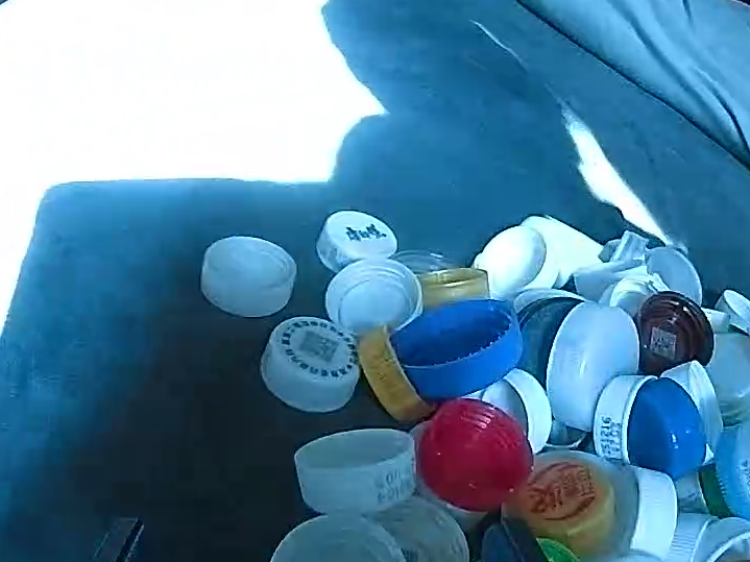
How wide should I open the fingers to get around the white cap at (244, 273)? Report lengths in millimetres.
31 mm

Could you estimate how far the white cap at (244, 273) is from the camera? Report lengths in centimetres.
20.6 cm

